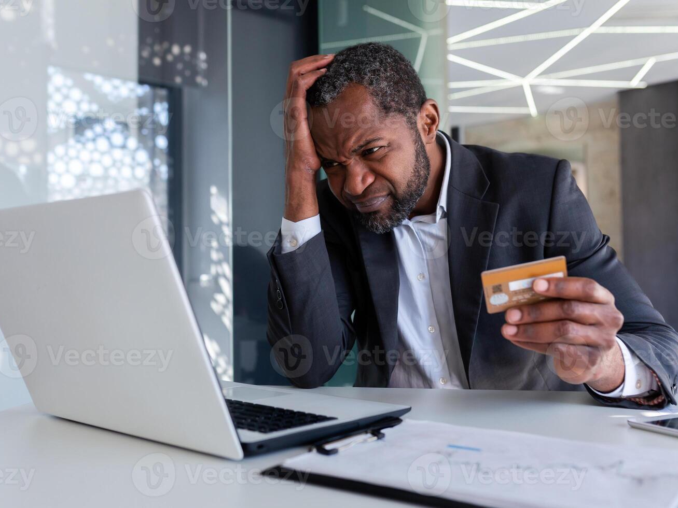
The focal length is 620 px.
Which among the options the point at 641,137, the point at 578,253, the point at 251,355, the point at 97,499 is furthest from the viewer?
the point at 641,137

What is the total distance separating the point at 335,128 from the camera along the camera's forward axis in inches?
55.7

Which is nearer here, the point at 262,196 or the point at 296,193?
the point at 296,193

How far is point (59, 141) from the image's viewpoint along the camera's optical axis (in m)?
2.25

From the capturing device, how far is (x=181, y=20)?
2.71 metres

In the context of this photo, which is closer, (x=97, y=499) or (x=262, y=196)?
(x=97, y=499)

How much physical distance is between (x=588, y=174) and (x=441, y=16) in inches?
198

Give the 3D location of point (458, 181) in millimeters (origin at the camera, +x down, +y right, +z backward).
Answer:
(-168, 278, -1452)

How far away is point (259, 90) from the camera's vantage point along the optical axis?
9.69 ft

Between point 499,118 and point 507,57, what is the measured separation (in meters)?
2.58

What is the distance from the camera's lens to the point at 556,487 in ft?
1.80

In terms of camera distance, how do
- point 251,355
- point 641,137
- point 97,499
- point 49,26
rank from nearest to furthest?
point 97,499, point 49,26, point 251,355, point 641,137

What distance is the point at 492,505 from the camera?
1.70ft

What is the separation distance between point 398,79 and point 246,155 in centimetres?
149

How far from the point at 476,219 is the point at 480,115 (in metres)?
7.14

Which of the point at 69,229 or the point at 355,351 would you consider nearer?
the point at 69,229

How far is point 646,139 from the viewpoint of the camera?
21.5ft

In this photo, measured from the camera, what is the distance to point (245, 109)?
9.50 feet

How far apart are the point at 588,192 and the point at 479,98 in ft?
5.77

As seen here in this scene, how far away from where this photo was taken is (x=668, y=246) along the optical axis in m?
6.37

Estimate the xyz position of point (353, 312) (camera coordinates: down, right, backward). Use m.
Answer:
(0.15, 0.04, -1.65)

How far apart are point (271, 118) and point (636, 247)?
511 centimetres

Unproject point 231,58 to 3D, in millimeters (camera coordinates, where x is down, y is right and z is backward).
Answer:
(-895, -495, -2845)
